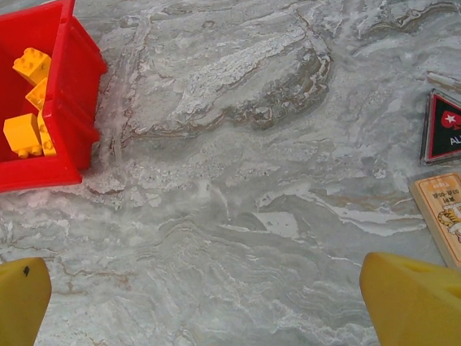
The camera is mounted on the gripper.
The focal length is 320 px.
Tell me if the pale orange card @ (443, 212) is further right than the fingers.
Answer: Yes
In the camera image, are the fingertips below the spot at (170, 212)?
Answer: Yes.
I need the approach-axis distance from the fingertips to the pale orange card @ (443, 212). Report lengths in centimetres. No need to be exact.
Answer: The pale orange card @ (443, 212): 11 centimetres.
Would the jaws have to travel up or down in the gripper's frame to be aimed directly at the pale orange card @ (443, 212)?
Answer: Shift down.
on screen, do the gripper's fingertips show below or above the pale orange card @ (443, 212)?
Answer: The gripper's fingertips appear below the pale orange card @ (443, 212) in the photo.
